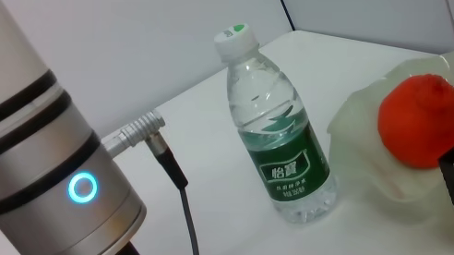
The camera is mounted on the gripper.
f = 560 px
Would you mind estimating how wide the bottle at (268, 113) is?
A) 2.3 inches B) 0.9 inches C) 1.4 inches
A)
Checking: how far is the bottle at (268, 113) from my camera right now?
A) 27.5 inches B) 42.7 inches C) 66.4 inches D) 17.7 inches
D)
Please tell me how long the bottle at (268, 113) is.
A) 3.6 inches B) 1.9 inches C) 7.1 inches
C)
